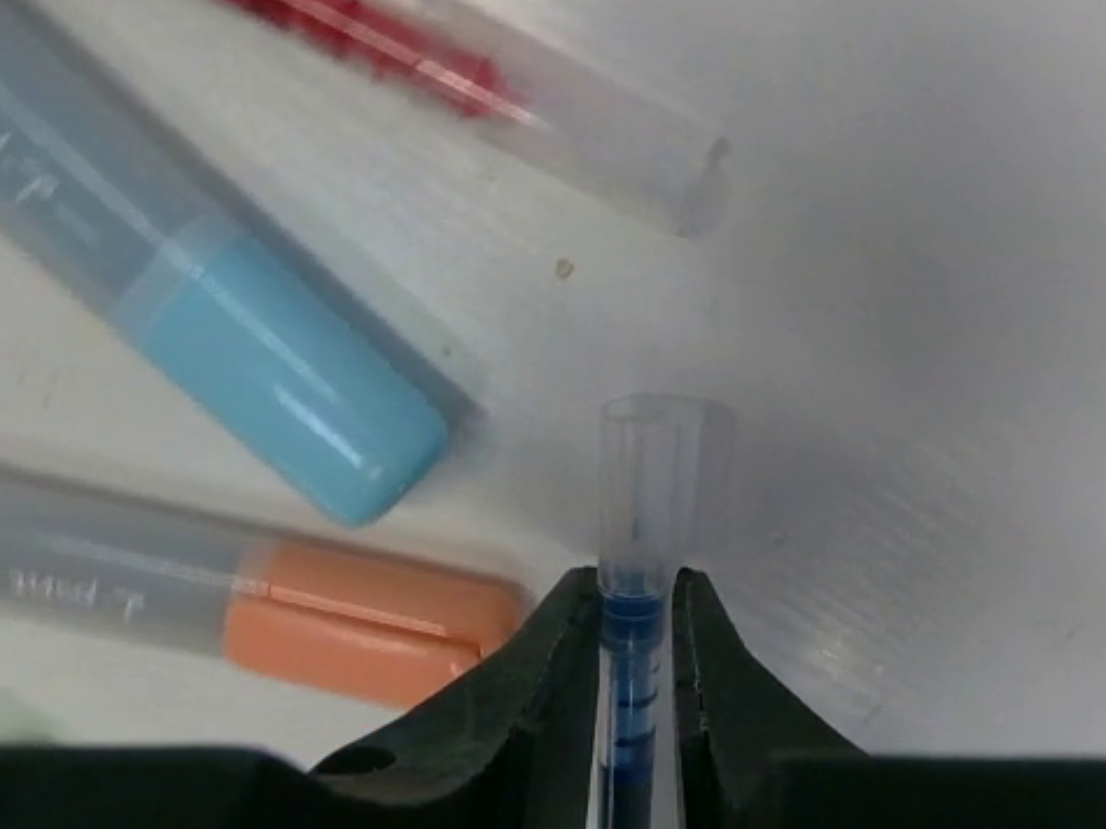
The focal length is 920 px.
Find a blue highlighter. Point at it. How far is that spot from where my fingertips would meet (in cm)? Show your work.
Where the fingertips would meet: pixel (635, 592), depth: about 14.9 cm
Blue highlighter: pixel (15, 117), depth: about 11.4 cm
Forward = object depth - fingertip depth = 11.4 - 14.9 = -3.5 cm
Right of the fingertips: about -7.7 cm
Down from the fingertips: about -6.4 cm
Total distance = sqrt(forward^2 + right^2 + down^2) = sqrt((-3.5)^2 + (-7.7)^2 + (-6.4)^2) = 10.6 cm
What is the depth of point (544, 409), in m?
0.145
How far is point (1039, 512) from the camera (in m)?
0.154
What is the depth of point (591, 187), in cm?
13.1
